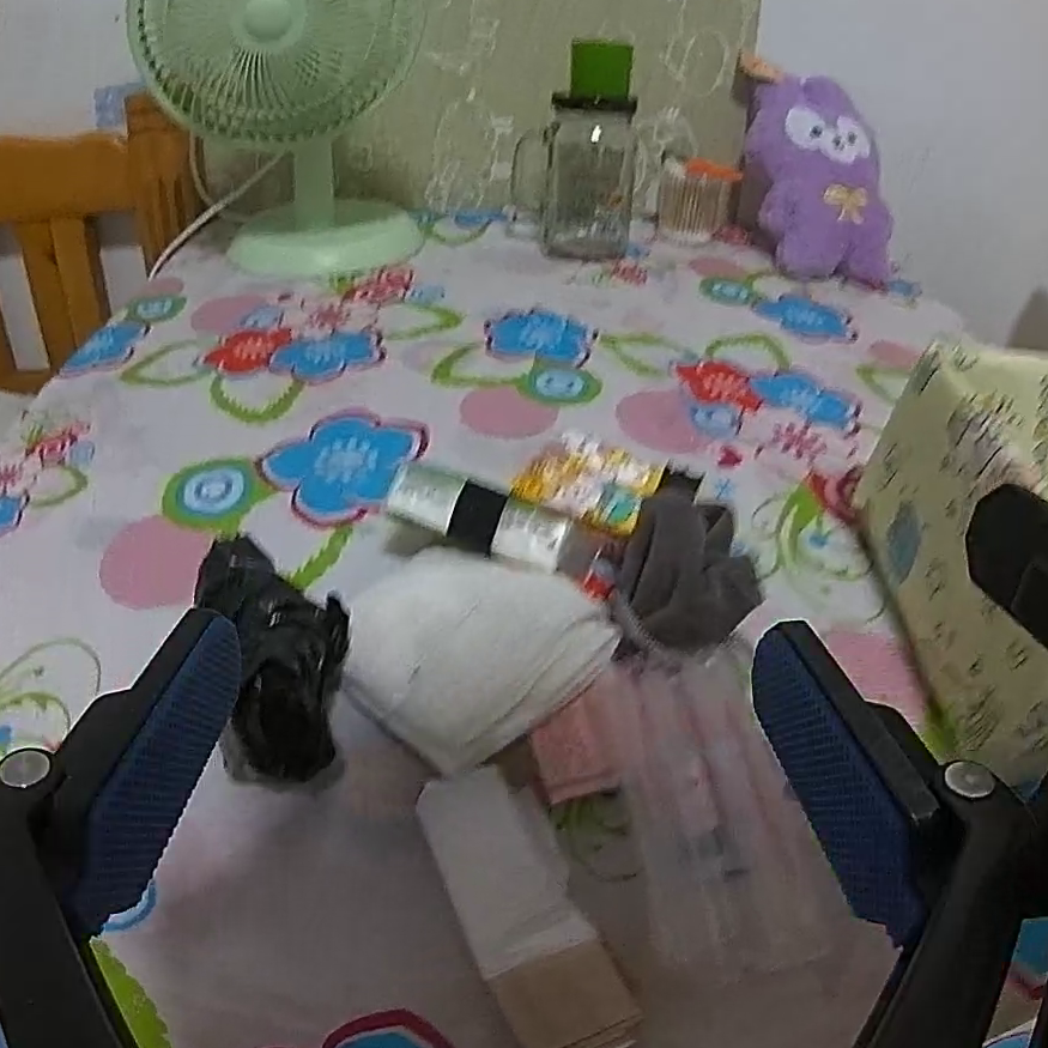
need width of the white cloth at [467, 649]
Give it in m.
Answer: 0.075 m
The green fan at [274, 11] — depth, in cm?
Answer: 42.0 cm
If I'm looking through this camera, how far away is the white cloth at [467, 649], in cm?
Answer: 22.0 cm
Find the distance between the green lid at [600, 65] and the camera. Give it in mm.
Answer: 545 mm
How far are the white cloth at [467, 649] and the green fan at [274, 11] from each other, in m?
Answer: 0.419 m
